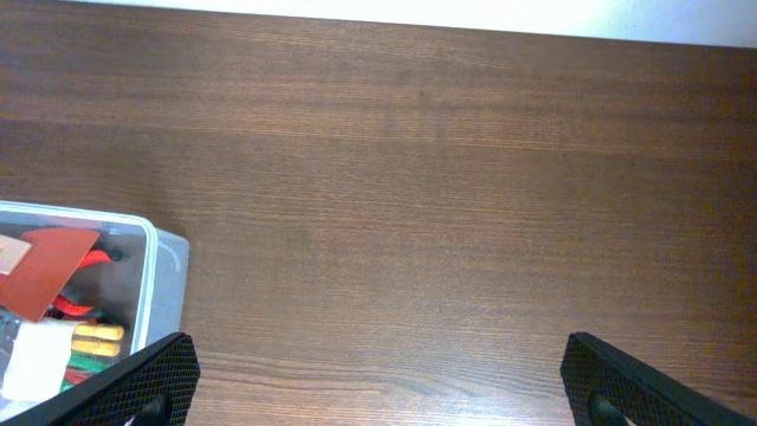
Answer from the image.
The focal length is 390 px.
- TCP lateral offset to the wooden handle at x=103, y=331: 26cm left
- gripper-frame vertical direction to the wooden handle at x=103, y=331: down
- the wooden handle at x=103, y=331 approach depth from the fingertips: 21cm
